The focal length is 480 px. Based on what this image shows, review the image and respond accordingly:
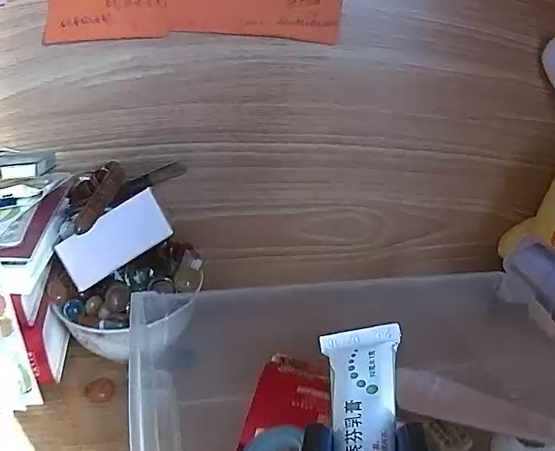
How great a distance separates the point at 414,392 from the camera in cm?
27.1

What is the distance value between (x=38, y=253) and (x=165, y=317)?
3.47 inches

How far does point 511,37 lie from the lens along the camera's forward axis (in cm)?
34.6

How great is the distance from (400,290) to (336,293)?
1.75 inches

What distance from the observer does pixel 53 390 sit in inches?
11.48

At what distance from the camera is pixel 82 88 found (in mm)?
313

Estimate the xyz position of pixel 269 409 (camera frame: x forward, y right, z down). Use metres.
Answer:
(0.253, -0.006, 0.101)

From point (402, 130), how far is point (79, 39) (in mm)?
255

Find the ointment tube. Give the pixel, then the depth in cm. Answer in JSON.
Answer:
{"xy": [364, 438], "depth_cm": 10.8}

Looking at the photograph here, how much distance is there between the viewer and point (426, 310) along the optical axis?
312 millimetres

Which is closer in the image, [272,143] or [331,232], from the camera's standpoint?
[272,143]

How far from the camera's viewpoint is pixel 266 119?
1.148ft

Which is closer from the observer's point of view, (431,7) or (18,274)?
(18,274)

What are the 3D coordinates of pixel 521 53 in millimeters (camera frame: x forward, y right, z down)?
(353, 196, -156)

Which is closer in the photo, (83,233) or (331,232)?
(83,233)

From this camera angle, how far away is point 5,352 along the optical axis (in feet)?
0.827

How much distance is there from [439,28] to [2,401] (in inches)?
15.92

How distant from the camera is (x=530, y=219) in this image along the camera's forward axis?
16.13 inches
